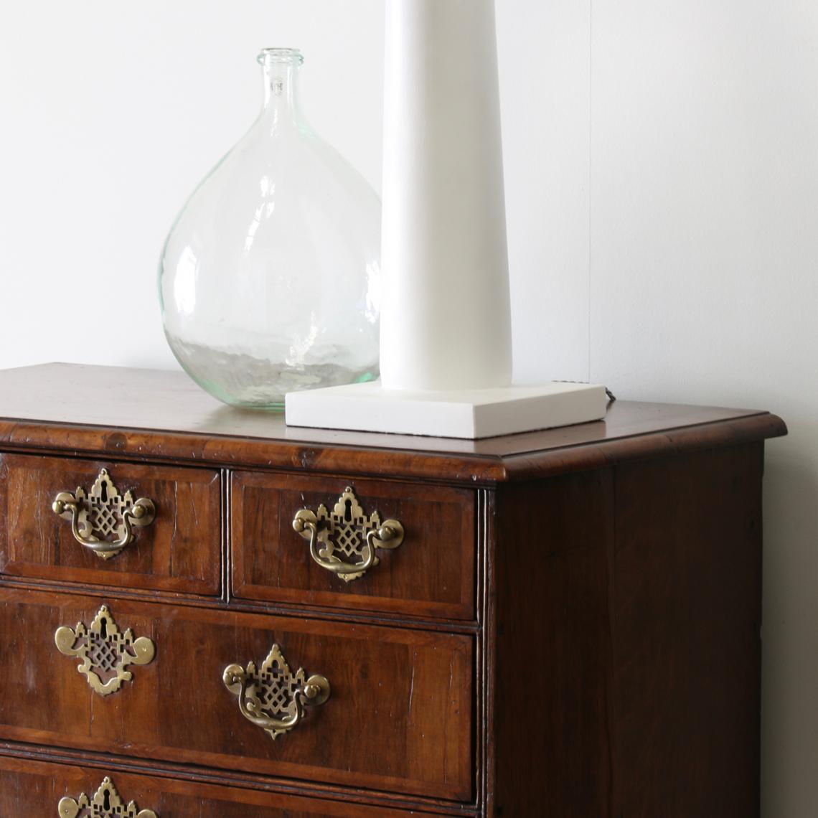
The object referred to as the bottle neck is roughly 0.1 m long.
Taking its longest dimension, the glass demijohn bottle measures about 0.4 m.
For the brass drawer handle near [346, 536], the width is 0.1 m.
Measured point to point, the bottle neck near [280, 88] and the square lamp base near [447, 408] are 0.5 m apart.
